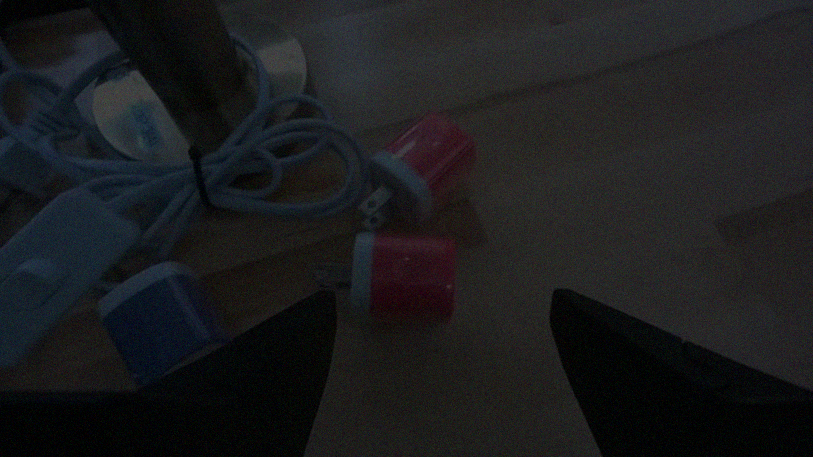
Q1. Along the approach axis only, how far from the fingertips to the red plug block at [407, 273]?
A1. 2.7 centimetres.

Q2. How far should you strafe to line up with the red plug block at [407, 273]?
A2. Left 1.1 centimetres.

